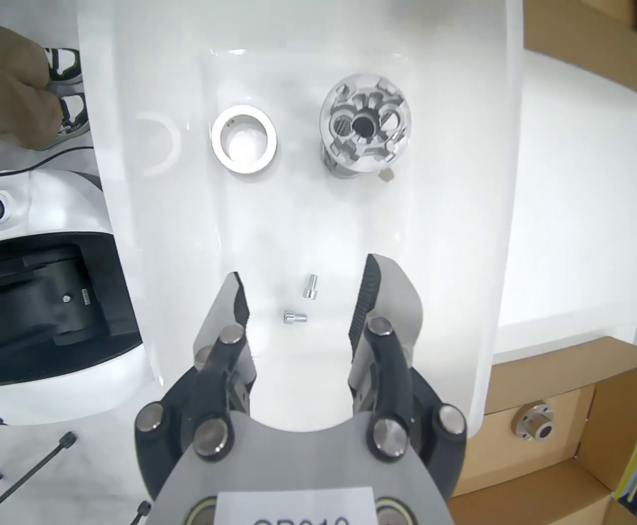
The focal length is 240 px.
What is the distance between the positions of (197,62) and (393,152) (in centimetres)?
17.1

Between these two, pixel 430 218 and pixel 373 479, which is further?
pixel 430 218

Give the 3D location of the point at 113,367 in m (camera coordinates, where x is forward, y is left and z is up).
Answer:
(0.516, 0.442, -0.240)

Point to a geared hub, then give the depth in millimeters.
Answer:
(366, 126), 150 millimeters

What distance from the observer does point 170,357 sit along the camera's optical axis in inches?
8.89

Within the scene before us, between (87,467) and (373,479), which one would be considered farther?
(87,467)

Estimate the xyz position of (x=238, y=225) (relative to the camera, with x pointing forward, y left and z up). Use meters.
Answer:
(0.208, 0.064, 0.029)

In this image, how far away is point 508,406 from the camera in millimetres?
192

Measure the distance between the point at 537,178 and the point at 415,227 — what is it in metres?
0.14

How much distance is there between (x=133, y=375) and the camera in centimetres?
55.2

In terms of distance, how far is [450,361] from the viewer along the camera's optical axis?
247 mm

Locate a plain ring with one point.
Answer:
(244, 138)

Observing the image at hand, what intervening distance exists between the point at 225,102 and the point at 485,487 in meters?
0.53

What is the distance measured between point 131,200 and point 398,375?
0.24m

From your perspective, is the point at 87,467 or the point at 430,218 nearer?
the point at 430,218

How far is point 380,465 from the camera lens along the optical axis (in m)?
0.05

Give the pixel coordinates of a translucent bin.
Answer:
[500, 199]

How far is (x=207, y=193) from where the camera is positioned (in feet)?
0.66

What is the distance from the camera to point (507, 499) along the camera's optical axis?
0.27m

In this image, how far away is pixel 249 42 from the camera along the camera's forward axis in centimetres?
18.0
